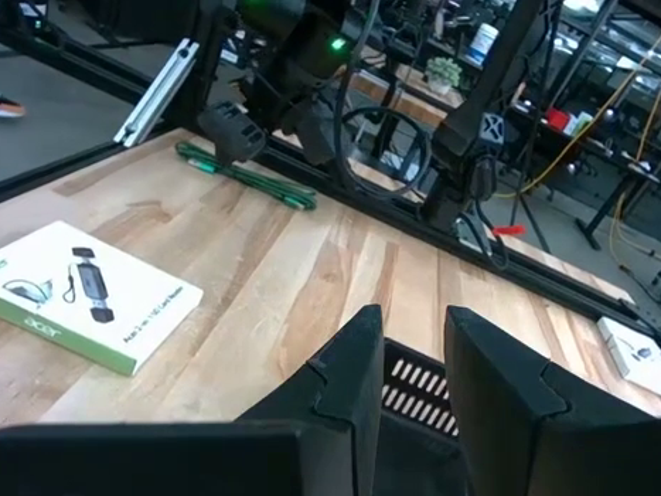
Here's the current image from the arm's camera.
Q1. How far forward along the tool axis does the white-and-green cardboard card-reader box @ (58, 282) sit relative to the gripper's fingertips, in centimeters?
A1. Only counting the approach direction, the white-and-green cardboard card-reader box @ (58, 282) is forward of the fingertip plane by 16.5 cm.

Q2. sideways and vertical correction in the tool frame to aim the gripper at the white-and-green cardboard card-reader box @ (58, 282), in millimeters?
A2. The sideways and vertical offset from the gripper's axis to the white-and-green cardboard card-reader box @ (58, 282) is 212 mm left and 65 mm down.

